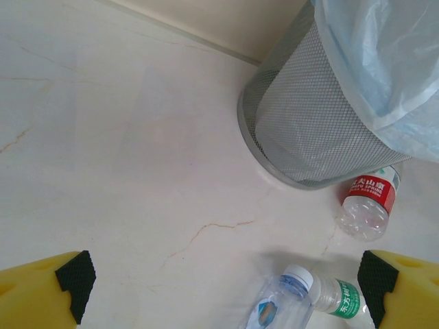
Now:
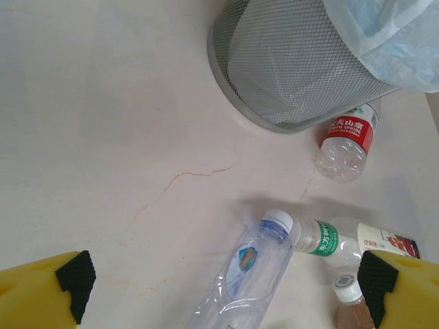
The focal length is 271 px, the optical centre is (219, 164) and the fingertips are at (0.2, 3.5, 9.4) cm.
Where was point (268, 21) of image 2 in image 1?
[292, 95]
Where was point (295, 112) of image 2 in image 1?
[316, 172]
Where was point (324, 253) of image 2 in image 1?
[346, 315]
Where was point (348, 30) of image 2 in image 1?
[362, 110]
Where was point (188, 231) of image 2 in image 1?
[211, 281]
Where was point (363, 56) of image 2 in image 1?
[377, 131]
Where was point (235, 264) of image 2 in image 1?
[254, 318]
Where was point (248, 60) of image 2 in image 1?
[274, 125]
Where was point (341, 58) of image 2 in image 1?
[358, 130]
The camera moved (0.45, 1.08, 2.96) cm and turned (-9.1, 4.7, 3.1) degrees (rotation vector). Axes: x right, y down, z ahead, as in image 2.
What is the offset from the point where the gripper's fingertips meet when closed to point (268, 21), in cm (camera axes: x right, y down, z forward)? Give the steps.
Match in image 1: (292, 95)
Lens distortion: small
With the camera's turn undone = (292, 95) rotated by (9.1, -4.7, -3.1) degrees = (267, 45)
Disparity in y = 45 - 21 = 24 px
Pixels from centre = 45 - 164 = -119 px
Depth = (focal length · move down - pixels from centre · move ahead) / disparity = (271 · 1.08 - (-119) · 2.96) / 24 = (292.68 - (-352.24)) / 24 = 644.92 / 24 = 26.9 cm
Right of the camera = (x - centre x) · depth / focal length = (268 - 219) · 26.9 / 271 = 4.9 cm
Down from the camera = (y - centre y) · depth / focal length = (21 - 164) · 26.9 / 271 = -14.2 cm
Offset = (right, down, depth) - fingertips = (4.9, -14.2, 26.9) - (0.2, 3.5, 9.4) = (4.7, -17.7, 17.5) cm
Is that point where the fingertips would close? no
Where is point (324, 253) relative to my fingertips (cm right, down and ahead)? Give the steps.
Match in image 1: (346, 315)
Lens distortion: small
With the camera's turn undone = (346, 315) rotated by (9.1, -4.7, -3.1) degrees = (318, 253)
Disparity in x = 318 - 324 = -6 px, too small to triangulate
Depth ≈ 31.1 cm
Right of the camera ≈ 12.2 cm
Down from the camera ≈ 10.4 cm
Offset = (right, down, depth) - fingertips = (12.2, 10.4, 31.1) - (0.2, 3.5, 9.4) = (12.0, 6.9, 21.7) cm
Is that point where the fingertips would close? no
